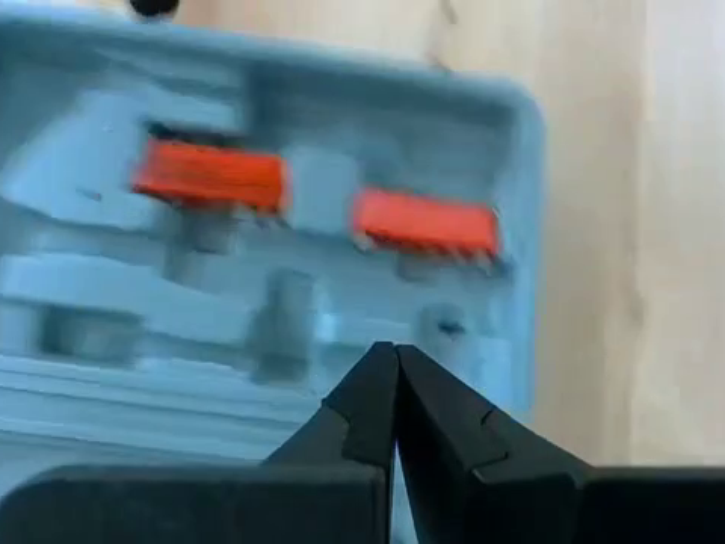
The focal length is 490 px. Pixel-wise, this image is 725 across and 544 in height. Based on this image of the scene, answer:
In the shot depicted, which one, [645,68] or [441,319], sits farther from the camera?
[645,68]

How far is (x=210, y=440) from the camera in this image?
0.492 feet

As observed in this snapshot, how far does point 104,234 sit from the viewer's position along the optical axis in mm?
164

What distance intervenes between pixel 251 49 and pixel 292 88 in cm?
1.9

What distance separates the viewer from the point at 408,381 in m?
0.084

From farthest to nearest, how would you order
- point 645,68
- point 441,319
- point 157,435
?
point 645,68 > point 441,319 > point 157,435

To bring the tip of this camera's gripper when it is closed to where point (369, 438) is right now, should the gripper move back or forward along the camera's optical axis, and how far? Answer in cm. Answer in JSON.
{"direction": "back", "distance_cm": 4.7}

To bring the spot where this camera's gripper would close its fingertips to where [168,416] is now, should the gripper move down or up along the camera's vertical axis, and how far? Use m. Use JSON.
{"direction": "down", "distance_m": 0.025}

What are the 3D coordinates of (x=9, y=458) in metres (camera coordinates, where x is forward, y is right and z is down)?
(0.146, -0.110, 0.058)

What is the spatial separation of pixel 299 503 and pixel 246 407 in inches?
4.95

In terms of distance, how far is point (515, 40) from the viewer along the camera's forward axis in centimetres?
20.7

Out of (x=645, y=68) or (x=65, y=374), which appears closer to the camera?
(x=65, y=374)

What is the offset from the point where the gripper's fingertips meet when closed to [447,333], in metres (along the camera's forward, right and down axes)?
(0.064, 0.024, 0.001)

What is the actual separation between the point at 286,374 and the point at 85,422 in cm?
6.3

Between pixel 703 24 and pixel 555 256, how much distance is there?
13.1 cm

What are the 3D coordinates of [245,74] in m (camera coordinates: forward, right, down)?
(0.177, -0.043, -0.072)

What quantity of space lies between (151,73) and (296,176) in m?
0.065

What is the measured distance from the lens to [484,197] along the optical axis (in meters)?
0.187

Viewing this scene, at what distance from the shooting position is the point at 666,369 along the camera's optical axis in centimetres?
18.9

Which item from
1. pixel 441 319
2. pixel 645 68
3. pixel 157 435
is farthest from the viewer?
pixel 645 68

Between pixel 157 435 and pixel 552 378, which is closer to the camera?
pixel 157 435

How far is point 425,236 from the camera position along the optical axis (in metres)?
0.173

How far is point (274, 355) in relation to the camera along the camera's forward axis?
6.43 inches

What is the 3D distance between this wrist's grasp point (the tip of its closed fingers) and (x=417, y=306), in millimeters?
66

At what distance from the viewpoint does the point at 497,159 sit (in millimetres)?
190

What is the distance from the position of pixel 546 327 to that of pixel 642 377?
42 mm

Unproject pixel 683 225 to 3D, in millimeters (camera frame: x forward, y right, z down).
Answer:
(201, 130, -19)
